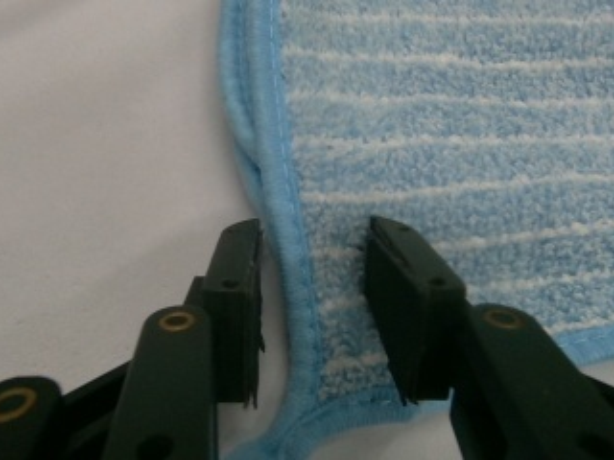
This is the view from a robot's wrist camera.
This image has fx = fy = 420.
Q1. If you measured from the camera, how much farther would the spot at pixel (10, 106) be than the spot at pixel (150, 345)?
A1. 6 cm

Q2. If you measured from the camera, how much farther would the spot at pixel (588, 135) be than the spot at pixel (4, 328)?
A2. 4 cm

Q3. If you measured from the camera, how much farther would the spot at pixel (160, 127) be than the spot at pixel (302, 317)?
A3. 3 cm

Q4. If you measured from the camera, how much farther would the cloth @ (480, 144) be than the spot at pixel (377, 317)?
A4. 3 cm

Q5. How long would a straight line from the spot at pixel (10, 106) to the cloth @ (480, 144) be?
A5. 14 cm

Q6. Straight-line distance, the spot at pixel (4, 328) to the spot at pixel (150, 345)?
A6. 6 cm

